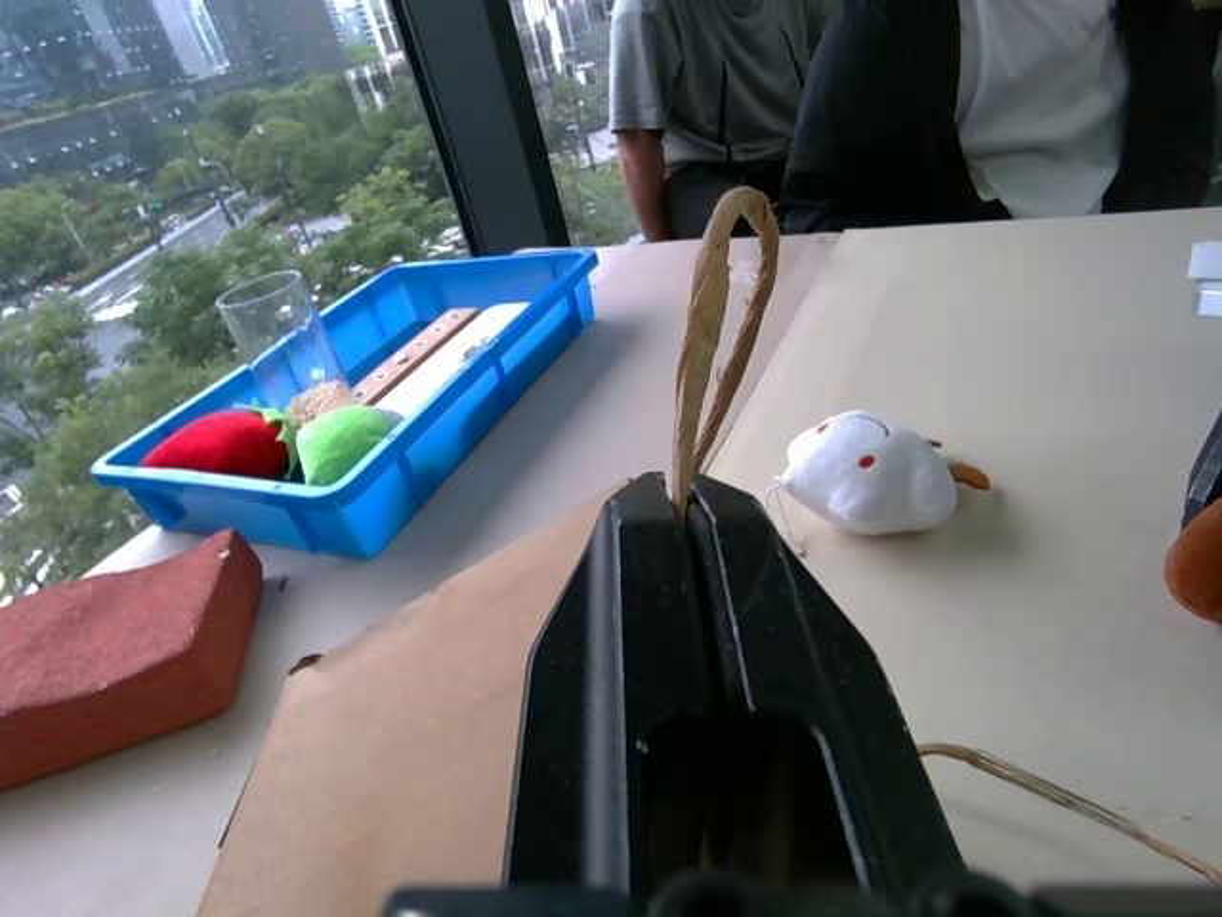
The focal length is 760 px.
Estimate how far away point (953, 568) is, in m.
0.34
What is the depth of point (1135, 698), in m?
0.27
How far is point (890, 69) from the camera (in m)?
0.84
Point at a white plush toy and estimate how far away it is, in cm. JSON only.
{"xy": [871, 476], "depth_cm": 34.0}
